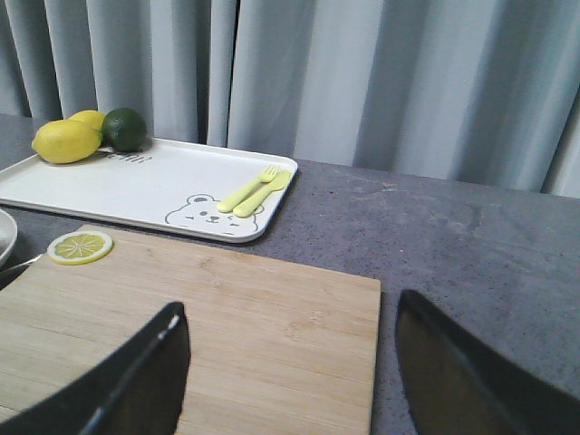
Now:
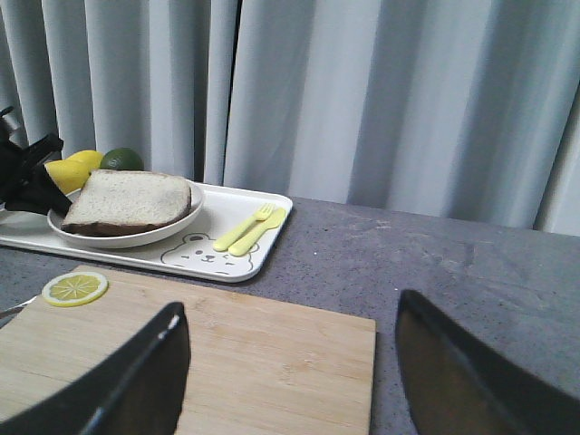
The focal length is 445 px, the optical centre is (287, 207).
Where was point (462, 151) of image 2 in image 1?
[472, 112]
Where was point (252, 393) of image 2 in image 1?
[258, 349]
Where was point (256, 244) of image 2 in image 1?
[261, 205]
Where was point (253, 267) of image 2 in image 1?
[258, 228]
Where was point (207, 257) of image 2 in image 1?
[211, 218]
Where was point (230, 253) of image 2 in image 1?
[235, 214]
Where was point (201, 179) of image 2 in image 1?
[205, 142]
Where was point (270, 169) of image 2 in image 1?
[275, 131]
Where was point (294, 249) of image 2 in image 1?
[300, 211]
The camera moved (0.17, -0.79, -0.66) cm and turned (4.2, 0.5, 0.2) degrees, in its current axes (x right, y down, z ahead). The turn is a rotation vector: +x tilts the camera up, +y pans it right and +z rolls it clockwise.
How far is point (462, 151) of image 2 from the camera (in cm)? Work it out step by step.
In image 1: (472, 112)
Lens distortion: small
With the camera's turn undone = (472, 112) rotated by (-4.2, -0.5, -0.2) degrees = (465, 145)
Parallax in y = 145 - 151 = -6 px, too small to triangulate
Depth: about 71.6 cm
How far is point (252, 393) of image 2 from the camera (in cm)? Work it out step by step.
In image 1: (258, 349)
Lens distortion: small
With the camera's turn undone = (258, 349) rotated by (-4.2, -0.5, -0.2) degrees = (254, 386)
Parallax in y = 386 - 393 = -7 px, too small to triangulate
Depth: about 34.5 cm
